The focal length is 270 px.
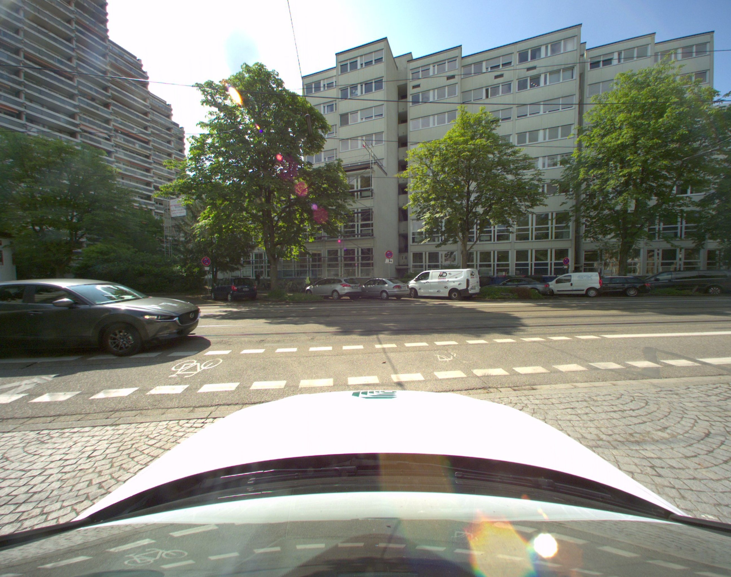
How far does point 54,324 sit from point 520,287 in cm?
2056

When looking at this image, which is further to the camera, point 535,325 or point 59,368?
point 535,325

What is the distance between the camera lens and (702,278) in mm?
19806

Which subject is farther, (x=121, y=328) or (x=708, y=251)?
(x=708, y=251)

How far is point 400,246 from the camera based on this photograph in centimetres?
3618

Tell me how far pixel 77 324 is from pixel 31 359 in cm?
99

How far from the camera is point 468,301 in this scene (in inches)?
658

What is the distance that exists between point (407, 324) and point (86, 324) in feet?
24.4

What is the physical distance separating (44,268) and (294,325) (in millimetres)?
26782

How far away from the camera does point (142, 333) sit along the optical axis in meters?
5.91

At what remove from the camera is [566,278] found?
64.0ft

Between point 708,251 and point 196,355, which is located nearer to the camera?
point 196,355

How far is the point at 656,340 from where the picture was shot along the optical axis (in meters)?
6.25

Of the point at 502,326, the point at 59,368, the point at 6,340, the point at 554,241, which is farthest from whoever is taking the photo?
the point at 554,241

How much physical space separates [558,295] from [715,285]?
1038 centimetres

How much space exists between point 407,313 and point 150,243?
161ft

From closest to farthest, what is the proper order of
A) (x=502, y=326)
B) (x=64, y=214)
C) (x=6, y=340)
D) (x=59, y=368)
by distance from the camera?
(x=59, y=368) → (x=6, y=340) → (x=502, y=326) → (x=64, y=214)

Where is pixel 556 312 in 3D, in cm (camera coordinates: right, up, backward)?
(724, -99, -1065)

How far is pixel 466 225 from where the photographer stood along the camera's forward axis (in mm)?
19392

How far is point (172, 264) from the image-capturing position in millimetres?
25077

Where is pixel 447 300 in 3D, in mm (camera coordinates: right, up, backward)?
(4738, -825, -16874)

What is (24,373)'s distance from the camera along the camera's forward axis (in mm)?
4648

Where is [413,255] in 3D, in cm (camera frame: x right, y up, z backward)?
(491, 365, -3174)
